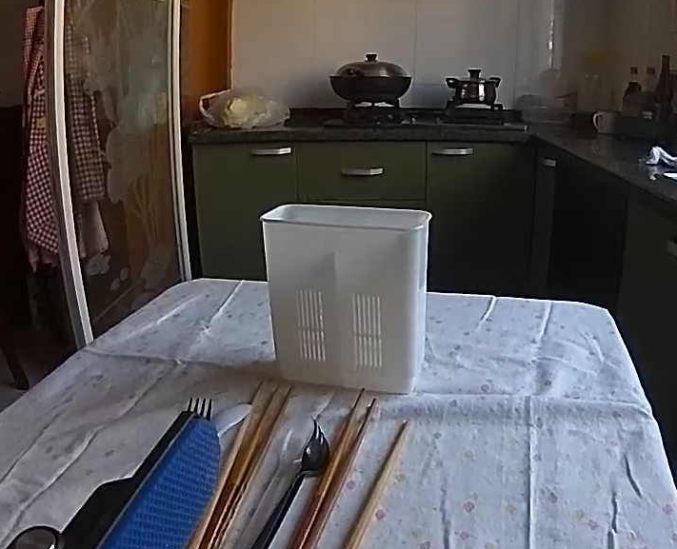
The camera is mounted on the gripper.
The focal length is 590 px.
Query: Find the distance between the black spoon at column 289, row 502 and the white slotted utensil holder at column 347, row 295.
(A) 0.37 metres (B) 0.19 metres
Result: B
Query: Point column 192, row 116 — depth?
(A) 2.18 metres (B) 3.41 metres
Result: A
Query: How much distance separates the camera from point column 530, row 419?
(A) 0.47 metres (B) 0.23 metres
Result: A
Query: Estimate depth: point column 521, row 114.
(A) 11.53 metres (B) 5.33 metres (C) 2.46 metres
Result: C
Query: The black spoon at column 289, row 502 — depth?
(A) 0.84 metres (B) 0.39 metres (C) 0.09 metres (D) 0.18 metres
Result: B
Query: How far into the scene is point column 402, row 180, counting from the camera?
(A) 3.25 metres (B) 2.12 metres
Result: B
